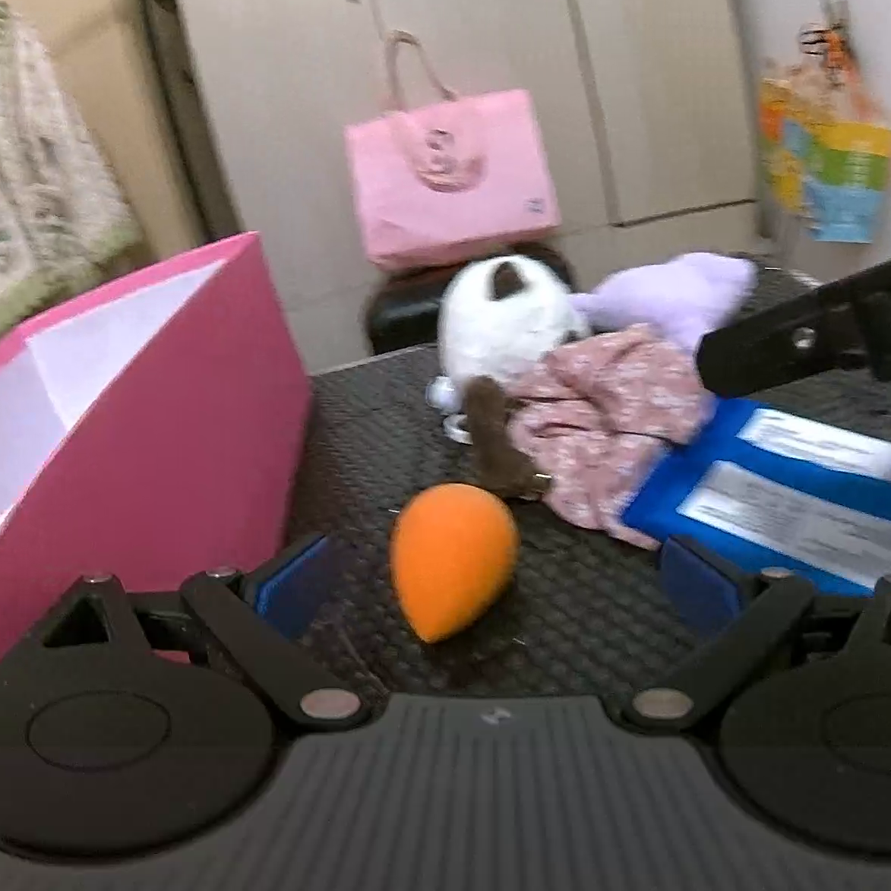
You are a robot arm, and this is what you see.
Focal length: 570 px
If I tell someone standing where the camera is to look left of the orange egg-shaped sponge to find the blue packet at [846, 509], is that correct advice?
No
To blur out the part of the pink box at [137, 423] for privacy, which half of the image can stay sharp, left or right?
Right
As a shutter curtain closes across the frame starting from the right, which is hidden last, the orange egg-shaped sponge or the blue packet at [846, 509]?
The orange egg-shaped sponge
